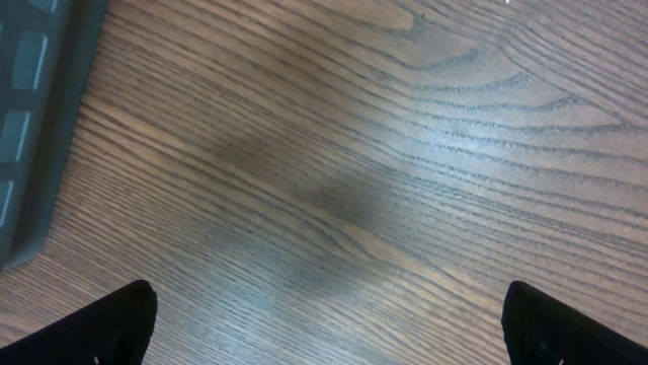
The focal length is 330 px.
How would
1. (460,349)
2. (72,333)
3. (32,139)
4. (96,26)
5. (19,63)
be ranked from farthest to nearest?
1. (460,349)
2. (96,26)
3. (32,139)
4. (19,63)
5. (72,333)

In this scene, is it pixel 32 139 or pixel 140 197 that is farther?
pixel 140 197

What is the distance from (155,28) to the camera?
0.641 ft

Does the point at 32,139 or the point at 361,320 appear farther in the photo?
the point at 361,320

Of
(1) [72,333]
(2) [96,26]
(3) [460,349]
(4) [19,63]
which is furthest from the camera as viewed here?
(3) [460,349]

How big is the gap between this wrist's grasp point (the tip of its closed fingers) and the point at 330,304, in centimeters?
12.7

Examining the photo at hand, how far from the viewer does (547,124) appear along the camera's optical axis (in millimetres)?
190

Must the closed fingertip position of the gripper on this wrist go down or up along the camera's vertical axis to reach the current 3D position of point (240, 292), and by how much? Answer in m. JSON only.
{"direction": "down", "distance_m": 0.038}

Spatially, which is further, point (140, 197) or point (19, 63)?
point (140, 197)

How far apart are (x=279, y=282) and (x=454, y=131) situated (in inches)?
5.65

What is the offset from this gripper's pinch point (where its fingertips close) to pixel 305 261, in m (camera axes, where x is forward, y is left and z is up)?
(0.116, 0.012, -0.016)

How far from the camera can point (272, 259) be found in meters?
0.212

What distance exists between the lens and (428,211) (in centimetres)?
20.1

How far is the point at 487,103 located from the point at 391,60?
61 mm

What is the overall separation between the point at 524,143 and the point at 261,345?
0.690ft

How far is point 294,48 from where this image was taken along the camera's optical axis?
19.2 cm

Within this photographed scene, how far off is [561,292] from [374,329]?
0.120 m

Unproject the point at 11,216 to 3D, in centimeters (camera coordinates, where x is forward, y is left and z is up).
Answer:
(17.2, 16.6, -1.7)

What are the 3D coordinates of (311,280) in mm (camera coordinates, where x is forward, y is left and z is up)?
(212, 9, -62)

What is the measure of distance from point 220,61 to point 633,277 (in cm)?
28.3

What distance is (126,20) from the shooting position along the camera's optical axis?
0.642ft

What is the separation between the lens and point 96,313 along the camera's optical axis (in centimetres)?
7.0

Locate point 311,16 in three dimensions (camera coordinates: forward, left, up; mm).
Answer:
(189, 8, 97)

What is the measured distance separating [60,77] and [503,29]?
0.245 meters

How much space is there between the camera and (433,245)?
0.204 meters

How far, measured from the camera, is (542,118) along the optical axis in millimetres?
190

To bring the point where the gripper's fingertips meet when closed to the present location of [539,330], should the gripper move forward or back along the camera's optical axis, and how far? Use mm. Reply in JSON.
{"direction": "back", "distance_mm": 20}
